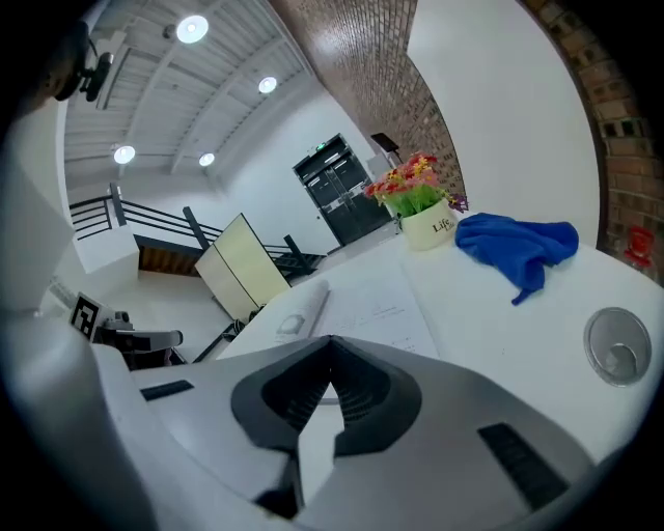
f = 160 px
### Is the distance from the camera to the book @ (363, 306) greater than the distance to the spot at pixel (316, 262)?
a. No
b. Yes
a

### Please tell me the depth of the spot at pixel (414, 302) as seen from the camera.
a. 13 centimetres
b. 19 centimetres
b

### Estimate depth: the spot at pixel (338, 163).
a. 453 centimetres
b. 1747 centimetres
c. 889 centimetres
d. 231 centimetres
a

